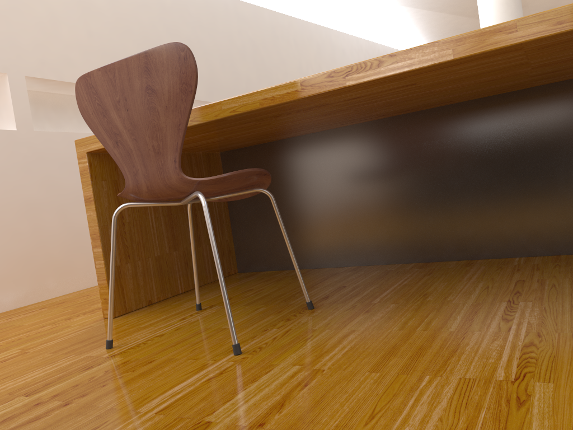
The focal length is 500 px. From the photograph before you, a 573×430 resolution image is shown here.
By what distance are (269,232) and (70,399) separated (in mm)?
1298

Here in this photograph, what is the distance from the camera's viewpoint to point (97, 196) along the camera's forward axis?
5.41 ft

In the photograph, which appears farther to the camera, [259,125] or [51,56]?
[51,56]

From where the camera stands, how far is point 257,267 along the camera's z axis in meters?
2.23

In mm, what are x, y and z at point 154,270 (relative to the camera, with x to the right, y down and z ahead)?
(-488, 204, 1836)

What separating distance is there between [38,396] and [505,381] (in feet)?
2.87

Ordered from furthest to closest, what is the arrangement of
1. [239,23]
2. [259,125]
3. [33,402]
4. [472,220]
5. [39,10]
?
[239,23] → [39,10] → [472,220] → [259,125] → [33,402]

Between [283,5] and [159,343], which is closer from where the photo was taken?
[159,343]

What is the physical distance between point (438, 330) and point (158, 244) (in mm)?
1155

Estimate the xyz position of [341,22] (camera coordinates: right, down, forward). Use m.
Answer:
(0.69, -2.42, 6.23)

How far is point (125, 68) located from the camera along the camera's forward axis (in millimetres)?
1138

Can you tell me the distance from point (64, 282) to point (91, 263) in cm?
18

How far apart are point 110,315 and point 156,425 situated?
559mm

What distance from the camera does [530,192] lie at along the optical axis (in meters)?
1.65

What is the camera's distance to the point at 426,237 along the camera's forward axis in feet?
6.03

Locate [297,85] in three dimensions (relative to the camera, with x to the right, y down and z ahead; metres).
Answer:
(0.03, -0.32, 1.23)

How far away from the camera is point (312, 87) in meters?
1.21

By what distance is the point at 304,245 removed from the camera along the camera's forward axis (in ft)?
6.87

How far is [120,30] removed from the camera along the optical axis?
288 cm

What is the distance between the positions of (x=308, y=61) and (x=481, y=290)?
4094 millimetres

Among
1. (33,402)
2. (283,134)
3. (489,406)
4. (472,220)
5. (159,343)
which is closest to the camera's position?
(489,406)

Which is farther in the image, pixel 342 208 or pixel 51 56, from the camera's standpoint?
pixel 51 56

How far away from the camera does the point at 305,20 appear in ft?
16.6
